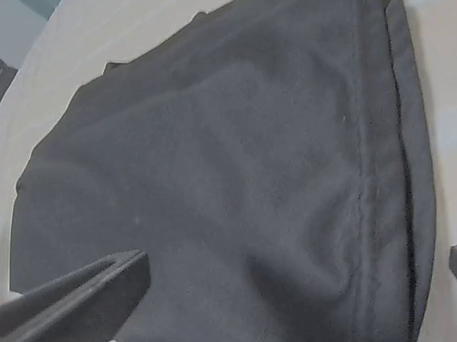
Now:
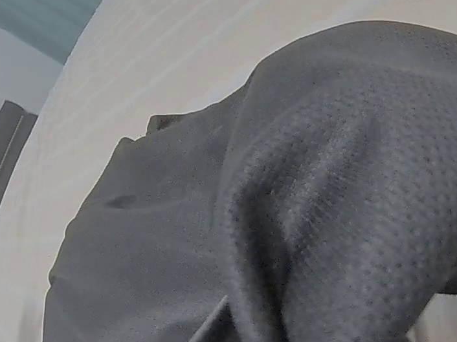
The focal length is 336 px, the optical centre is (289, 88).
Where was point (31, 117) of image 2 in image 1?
[11, 70]
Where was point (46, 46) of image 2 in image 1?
[32, 1]
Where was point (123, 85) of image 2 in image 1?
[118, 21]
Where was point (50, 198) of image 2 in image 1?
[36, 129]
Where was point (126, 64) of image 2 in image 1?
[122, 4]
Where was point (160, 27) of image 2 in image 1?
out of view
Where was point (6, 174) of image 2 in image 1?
out of view
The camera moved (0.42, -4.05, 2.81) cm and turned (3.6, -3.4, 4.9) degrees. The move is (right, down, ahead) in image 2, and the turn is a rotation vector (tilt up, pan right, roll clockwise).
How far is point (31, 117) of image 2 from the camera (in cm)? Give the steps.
Same point in image 1: (11, 70)
Lens distortion: too large to triangulate
Estimated depth ≈ 197.2 cm
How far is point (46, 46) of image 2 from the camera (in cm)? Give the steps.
Same point in image 1: (32, 1)
Lens distortion: too large to triangulate
Estimated depth ≈ 214.6 cm
